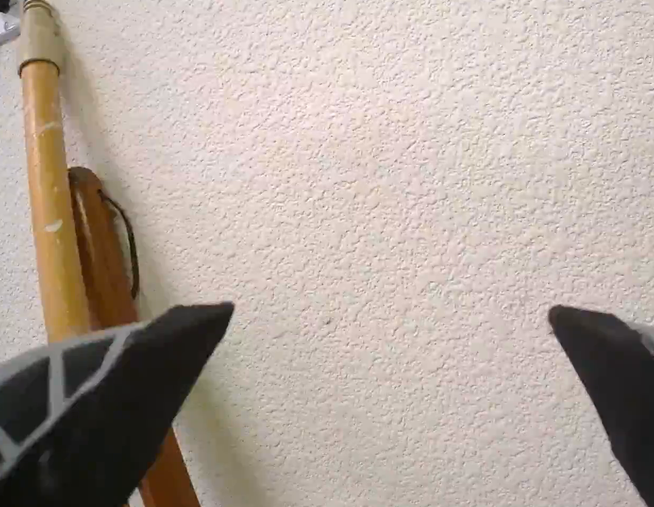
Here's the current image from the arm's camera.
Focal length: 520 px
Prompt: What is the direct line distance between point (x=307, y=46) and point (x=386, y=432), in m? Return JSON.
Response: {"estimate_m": 0.227}

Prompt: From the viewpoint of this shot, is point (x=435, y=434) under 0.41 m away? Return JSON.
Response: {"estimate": true}

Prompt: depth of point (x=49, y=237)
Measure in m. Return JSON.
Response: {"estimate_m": 0.306}

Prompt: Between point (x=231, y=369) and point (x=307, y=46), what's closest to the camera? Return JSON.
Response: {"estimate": "point (x=307, y=46)"}

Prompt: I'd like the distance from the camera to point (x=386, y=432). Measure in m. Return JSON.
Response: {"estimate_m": 0.301}

